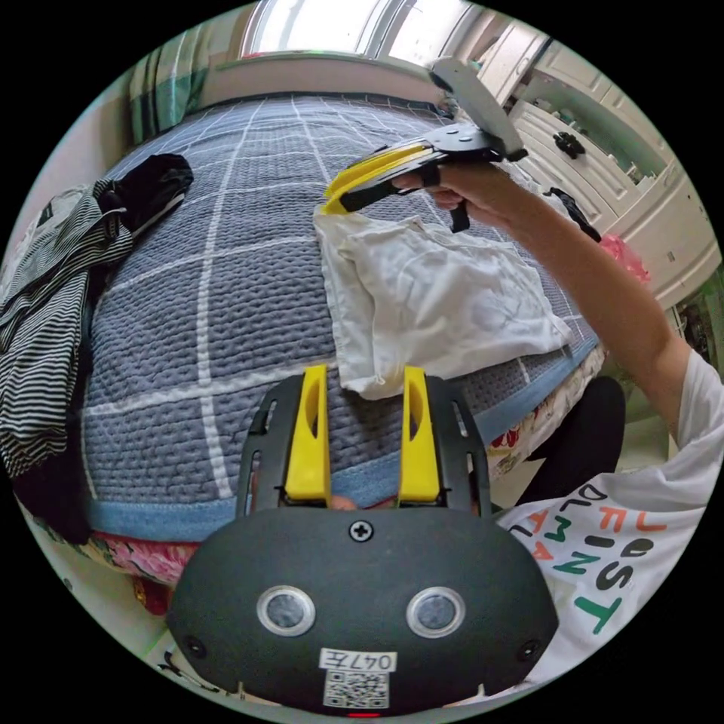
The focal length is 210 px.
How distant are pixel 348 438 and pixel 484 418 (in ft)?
0.446

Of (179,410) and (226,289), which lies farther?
(226,289)

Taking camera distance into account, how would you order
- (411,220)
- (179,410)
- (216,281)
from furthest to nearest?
1. (411,220)
2. (216,281)
3. (179,410)

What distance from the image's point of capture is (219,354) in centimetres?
14.6

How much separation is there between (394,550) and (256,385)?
144 millimetres

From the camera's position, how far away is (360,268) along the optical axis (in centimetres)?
20.2

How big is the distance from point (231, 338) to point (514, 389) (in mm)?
297

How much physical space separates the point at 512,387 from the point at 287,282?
266mm

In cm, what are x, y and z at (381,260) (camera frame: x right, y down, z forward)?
(1.7, -11.8, 21.8)

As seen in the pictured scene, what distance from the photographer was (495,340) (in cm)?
22.8

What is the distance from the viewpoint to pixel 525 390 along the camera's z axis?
217 millimetres

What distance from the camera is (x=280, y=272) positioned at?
0.592ft

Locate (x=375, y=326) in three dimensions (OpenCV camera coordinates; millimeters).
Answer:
(9, -36, 185)

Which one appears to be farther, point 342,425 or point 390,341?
point 390,341

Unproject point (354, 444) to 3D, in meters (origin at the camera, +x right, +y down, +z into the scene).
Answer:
(-0.009, 0.058, 0.152)

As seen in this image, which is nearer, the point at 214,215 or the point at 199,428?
the point at 199,428

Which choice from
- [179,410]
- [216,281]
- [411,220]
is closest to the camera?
[179,410]

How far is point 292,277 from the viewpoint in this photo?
18.2 centimetres

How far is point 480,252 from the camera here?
0.947ft

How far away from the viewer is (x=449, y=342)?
8.13 inches

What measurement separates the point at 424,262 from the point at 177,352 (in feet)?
0.910

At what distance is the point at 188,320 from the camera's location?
0.472ft
